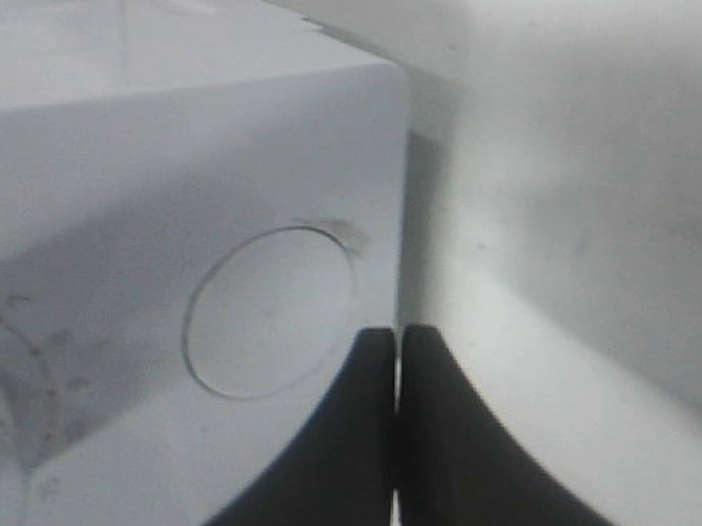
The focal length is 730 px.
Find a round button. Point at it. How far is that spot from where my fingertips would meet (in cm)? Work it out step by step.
Where the fingertips would meet: at (392, 381), depth ≈ 12.0 cm
Round button: at (268, 311), depth ≈ 13.6 cm
Forward = object depth − fingertip depth = 13.6 − 12.0 = 1.6 cm
Right of the fingertips ≈ -2.3 cm
Down from the fingertips ≈ -0.9 cm
Total distance = √(forward² + right² + down²) = √(1.6² + (-2.3)² + (-0.9)²) = 2.9 cm
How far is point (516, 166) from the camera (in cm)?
14.1
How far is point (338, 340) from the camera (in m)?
0.150
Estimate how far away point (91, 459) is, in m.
0.125
